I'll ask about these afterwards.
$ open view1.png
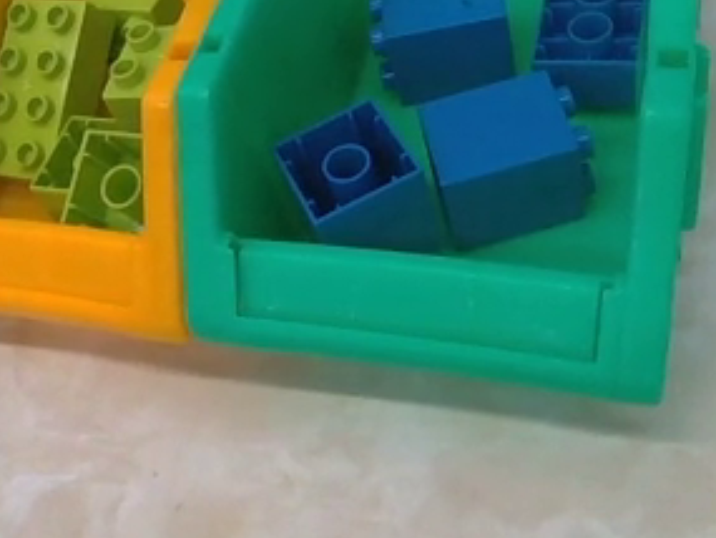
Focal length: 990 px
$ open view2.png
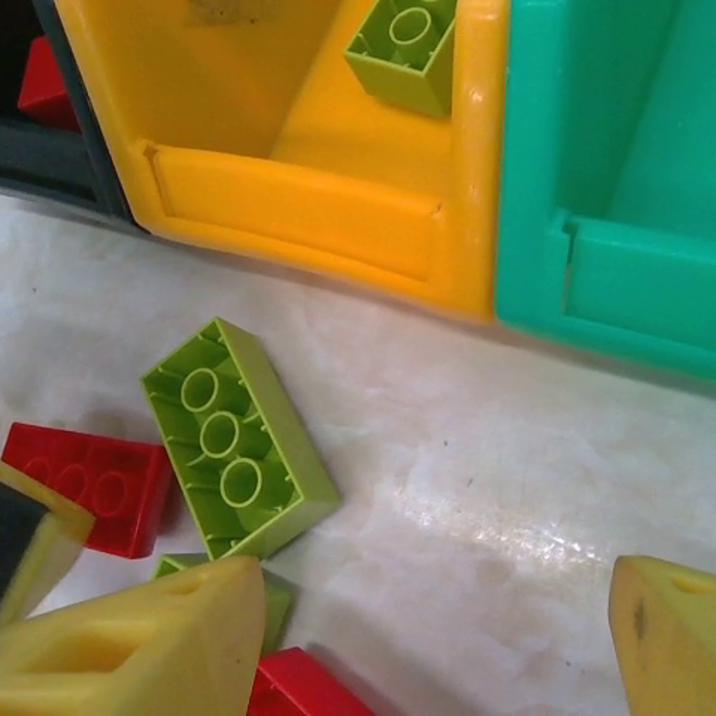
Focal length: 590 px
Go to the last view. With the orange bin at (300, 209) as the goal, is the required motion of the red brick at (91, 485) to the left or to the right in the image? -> right
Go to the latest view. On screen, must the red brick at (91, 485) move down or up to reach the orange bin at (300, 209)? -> up
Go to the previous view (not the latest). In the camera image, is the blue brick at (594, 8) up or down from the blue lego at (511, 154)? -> up
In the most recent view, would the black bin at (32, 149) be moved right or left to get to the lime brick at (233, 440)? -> right
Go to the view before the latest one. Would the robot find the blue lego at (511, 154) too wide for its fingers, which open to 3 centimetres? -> yes
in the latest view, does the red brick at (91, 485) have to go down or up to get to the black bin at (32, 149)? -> up
